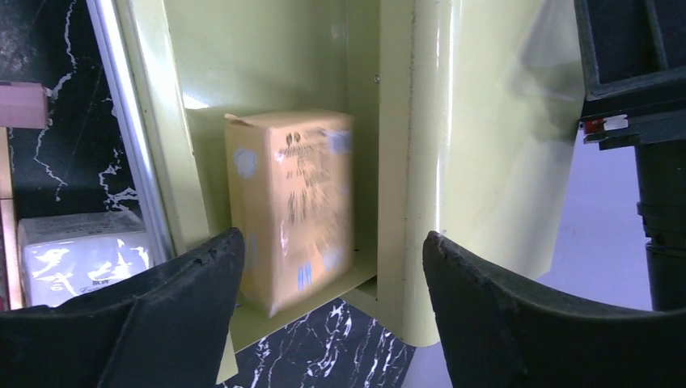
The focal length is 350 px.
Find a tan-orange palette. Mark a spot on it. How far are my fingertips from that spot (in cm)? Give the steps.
Where the fingertips would meet: at (331, 239), depth ≈ 14.9 cm
Tan-orange palette: at (291, 202), depth ≈ 16.7 cm
Ahead = object depth − fingertip depth = 16.7 − 14.9 = 1.8 cm
Right of the fingertips ≈ -1.9 cm
Down from the fingertips ≈ -1.5 cm
Distance = √(ahead² + right² + down²) = √(1.8² + (-1.9)² + (-1.5)²) = 3.0 cm
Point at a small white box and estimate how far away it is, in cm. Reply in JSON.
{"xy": [81, 255], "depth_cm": 18.0}
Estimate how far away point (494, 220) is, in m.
0.189
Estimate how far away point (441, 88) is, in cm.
14.4
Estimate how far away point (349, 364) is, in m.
0.464
